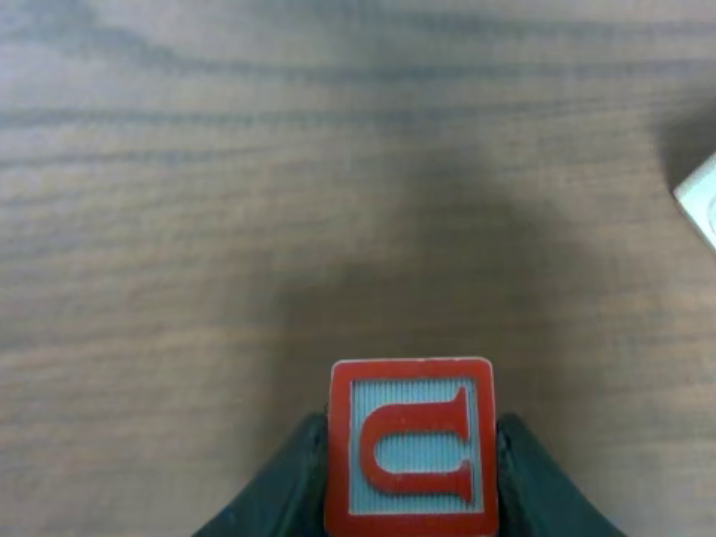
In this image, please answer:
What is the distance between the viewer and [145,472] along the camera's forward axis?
12.9 cm

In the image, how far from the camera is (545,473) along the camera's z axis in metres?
0.067

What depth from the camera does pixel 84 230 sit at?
0.151m

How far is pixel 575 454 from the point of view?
110mm

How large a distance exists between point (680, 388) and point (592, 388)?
0.021m

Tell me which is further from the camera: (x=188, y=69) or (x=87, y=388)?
(x=188, y=69)

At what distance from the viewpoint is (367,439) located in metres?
0.083

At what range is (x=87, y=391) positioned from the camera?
0.451ft

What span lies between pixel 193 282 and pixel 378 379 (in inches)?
2.93

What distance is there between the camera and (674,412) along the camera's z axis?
0.108m

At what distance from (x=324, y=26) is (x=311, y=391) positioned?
11.2cm

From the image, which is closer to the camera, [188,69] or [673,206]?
[673,206]

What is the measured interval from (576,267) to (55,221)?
0.151m

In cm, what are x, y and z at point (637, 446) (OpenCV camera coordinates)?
(6.6, 4.2, 10.8)

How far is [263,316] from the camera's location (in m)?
0.134

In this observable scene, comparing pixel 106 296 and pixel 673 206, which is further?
pixel 106 296

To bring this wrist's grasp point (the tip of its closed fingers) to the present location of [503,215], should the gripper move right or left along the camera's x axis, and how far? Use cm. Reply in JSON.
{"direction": "right", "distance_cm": 3.0}

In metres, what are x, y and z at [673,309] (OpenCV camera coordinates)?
(0.080, 0.010, 0.114)

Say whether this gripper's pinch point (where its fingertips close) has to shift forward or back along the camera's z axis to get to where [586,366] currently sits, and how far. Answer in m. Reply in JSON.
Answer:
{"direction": "forward", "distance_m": 0.020}

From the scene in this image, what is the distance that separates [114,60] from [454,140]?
115 millimetres

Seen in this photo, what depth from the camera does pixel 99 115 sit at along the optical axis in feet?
0.529

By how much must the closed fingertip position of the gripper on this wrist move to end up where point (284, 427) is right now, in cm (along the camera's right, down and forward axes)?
(-2.8, 0.6, 3.0)

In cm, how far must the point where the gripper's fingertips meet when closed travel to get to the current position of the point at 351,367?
2.0

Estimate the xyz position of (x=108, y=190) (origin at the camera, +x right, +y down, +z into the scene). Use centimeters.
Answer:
(-7.4, -2.3, 15.3)

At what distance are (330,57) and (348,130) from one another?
27mm
